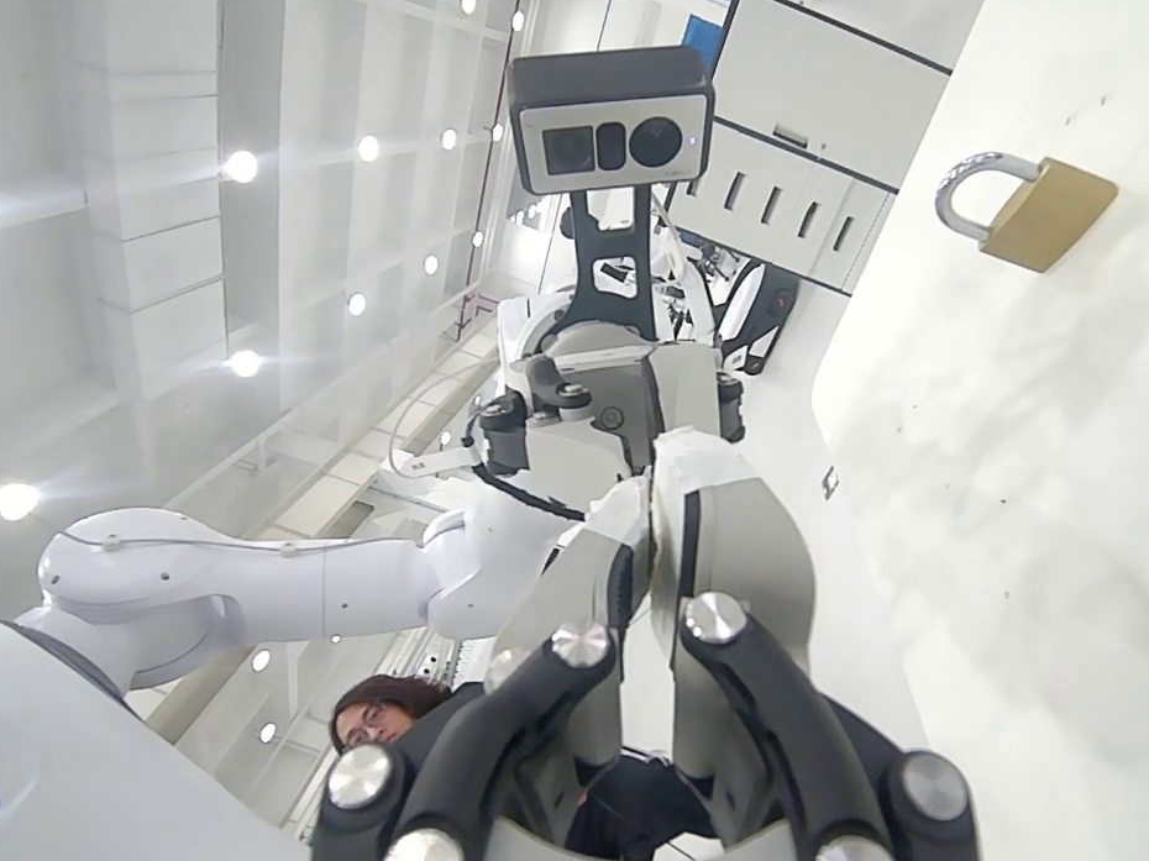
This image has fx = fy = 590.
Question: Figure out the length of the brass padlock located at (1055, 204). (Unit: m)
Answer: 0.063 meters.

Question: Give me the depth of the brass padlock located at (1055, 204). (Unit: m)
Answer: 0.240 meters.

